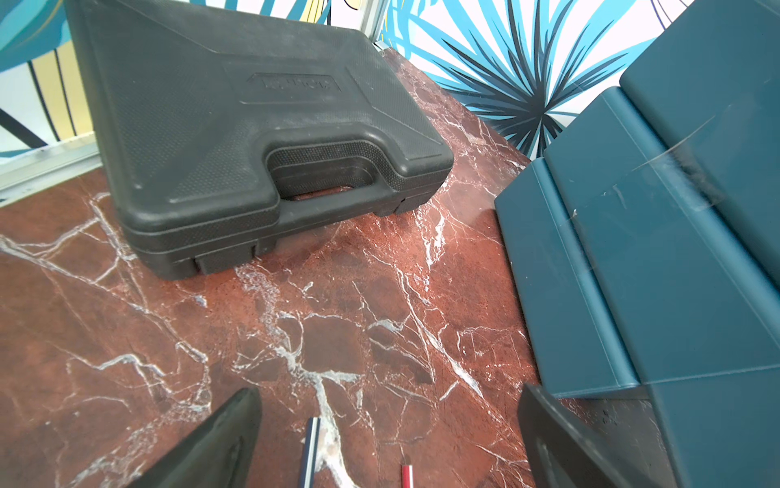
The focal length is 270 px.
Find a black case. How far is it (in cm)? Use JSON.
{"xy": [245, 110], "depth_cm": 17.4}
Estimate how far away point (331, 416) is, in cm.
16.8
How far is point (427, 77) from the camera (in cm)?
45.2
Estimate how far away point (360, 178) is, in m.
0.25
